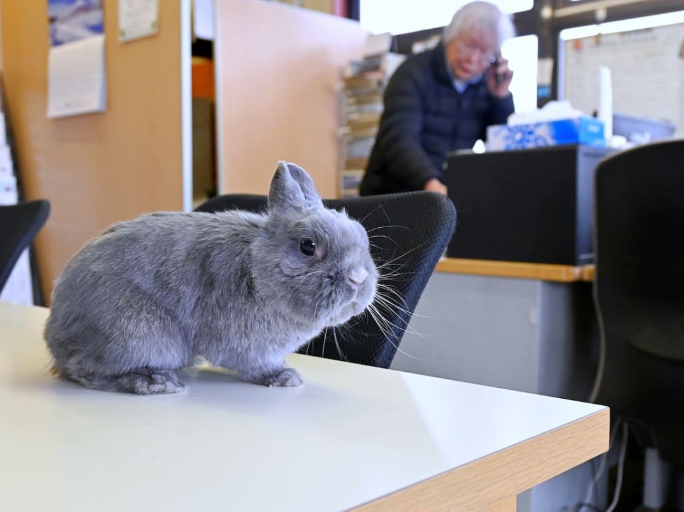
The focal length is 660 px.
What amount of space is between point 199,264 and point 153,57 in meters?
1.89

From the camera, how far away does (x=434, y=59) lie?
237 centimetres

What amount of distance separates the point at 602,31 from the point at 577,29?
4.3 inches

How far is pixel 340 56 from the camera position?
2.97 metres

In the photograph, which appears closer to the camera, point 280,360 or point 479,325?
point 280,360

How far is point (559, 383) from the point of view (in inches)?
66.9

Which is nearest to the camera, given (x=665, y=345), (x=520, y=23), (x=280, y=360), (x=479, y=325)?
(x=280, y=360)

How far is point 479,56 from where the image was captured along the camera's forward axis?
2367 millimetres

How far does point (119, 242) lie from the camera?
2.06ft

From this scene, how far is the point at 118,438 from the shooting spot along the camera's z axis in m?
0.47

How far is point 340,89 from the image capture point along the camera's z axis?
296 centimetres

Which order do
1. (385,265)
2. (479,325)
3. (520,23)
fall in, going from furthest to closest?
(520,23)
(479,325)
(385,265)

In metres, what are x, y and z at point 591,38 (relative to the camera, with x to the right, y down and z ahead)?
(1.07, -0.94, 2.86)

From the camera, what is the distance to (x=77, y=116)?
2.63 meters

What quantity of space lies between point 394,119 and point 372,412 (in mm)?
1879

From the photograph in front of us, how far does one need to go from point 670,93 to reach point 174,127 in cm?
197

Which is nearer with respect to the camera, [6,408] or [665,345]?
[6,408]

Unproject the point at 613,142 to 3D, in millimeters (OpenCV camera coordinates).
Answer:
(741, -311, 1813)

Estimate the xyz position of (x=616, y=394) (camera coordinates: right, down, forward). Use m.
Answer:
(0.61, 0.31, 1.47)

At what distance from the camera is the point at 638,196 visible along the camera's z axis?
1353mm

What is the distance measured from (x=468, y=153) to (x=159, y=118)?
1.11m

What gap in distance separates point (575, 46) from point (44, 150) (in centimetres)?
234

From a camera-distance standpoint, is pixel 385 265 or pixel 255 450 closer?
pixel 255 450
